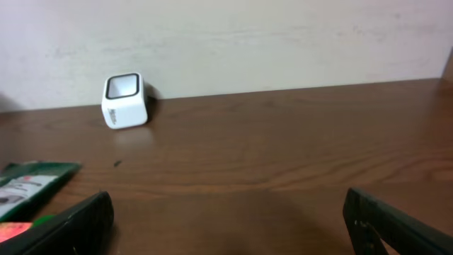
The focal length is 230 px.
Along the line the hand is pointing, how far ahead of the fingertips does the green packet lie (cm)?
20.2

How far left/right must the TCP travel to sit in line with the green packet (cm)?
left by 28.9

